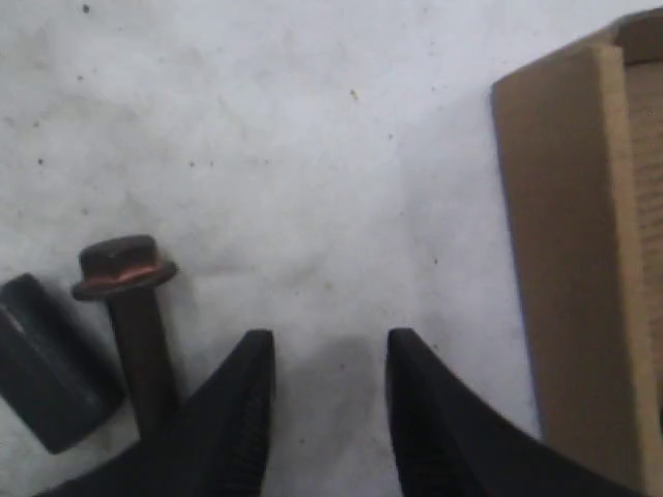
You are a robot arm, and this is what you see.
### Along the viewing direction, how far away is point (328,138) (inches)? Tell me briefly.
About 5.0in.

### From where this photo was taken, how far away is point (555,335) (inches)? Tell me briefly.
Looks like 5.0in.

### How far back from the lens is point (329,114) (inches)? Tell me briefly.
Around 5.0in.

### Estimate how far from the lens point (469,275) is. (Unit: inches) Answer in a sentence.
Its depth is about 5.5in.

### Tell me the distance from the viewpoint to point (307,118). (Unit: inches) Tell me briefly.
Estimated at 4.9in.

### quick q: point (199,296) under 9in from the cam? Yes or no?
Yes.

